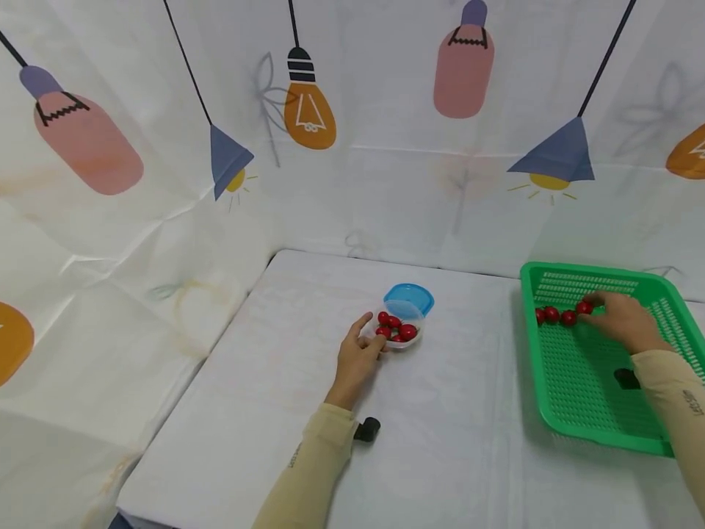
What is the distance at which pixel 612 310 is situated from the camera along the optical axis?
51.4cm

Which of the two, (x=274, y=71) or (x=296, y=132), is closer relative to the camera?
(x=274, y=71)

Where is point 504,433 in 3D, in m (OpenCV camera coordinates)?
(0.245, 0.302, 0.521)

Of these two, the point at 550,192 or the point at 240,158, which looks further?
the point at 240,158

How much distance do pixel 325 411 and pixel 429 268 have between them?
0.45 meters

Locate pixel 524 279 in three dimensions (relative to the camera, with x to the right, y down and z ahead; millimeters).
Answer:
(324, 32, 611)

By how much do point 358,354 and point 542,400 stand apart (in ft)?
0.91

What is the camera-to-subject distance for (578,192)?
0.56 metres

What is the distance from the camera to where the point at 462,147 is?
0.55 metres

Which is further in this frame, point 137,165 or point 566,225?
point 566,225

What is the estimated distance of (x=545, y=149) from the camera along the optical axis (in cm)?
51.2

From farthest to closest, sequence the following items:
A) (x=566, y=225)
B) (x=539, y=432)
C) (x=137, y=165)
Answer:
(x=566, y=225) → (x=539, y=432) → (x=137, y=165)

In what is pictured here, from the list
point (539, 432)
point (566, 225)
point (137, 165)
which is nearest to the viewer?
point (137, 165)

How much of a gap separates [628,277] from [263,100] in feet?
2.46

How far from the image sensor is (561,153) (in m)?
0.50

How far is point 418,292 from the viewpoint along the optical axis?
74.1cm

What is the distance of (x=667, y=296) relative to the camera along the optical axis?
555 millimetres

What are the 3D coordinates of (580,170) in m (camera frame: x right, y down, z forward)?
(0.362, -0.167, 0.511)

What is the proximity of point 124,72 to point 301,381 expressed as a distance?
545 millimetres

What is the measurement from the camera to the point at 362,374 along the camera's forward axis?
1.659ft

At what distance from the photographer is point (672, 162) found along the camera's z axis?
1.558 feet

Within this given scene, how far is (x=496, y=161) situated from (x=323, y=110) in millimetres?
304

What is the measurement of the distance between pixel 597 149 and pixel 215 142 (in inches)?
23.34
